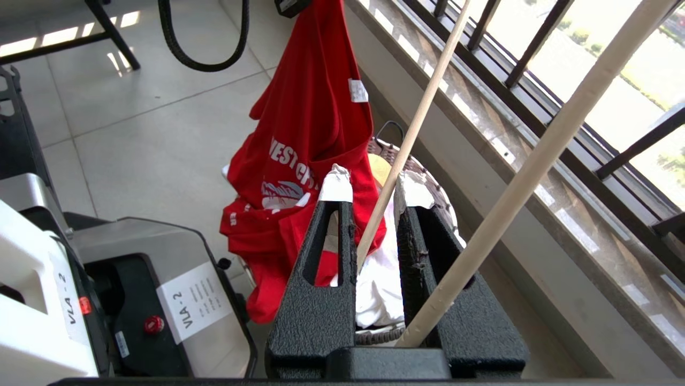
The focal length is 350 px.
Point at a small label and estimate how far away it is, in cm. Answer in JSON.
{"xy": [122, 344], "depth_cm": 55.5}
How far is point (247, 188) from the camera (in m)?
0.545
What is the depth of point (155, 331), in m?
0.558
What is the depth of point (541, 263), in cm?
77.5
